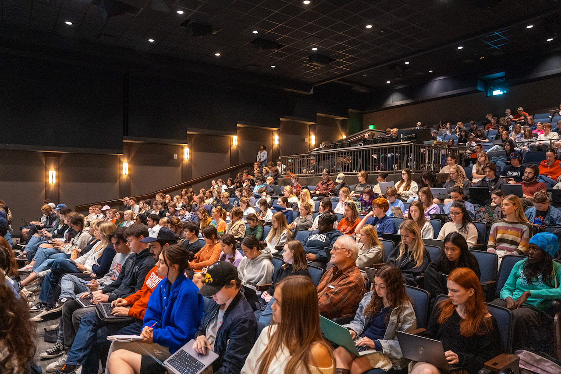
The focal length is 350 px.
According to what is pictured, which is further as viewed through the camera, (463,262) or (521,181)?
(521,181)

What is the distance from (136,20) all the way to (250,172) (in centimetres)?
674

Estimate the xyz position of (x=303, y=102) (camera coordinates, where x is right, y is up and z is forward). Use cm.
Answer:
(94, 349, 1467)

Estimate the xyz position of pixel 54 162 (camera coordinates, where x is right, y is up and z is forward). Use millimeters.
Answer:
(-6922, 764, 10805)

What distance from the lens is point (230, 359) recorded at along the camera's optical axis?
6.28ft

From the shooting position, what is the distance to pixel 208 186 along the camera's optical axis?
520 inches

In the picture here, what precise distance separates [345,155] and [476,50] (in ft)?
18.1

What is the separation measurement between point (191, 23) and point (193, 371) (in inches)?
336

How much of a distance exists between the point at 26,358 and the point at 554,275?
3214 millimetres

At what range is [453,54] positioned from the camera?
37.1ft

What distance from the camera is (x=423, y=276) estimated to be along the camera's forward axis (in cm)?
297

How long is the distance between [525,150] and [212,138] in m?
9.99

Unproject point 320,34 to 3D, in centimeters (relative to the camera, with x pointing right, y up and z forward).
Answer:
(106, 406, 941)

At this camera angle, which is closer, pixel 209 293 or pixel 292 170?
pixel 209 293

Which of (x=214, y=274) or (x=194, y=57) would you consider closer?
(x=214, y=274)

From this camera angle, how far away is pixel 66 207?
696 cm

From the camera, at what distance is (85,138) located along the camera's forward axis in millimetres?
10625

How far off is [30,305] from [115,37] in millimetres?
7493

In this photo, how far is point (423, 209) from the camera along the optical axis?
397 cm

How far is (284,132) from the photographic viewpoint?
49.3 feet

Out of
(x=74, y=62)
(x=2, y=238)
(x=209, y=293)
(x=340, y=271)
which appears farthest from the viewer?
(x=74, y=62)

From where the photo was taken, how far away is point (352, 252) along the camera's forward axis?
263 centimetres

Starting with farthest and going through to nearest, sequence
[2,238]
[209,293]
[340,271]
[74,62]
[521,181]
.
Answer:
1. [74,62]
2. [521,181]
3. [2,238]
4. [340,271]
5. [209,293]
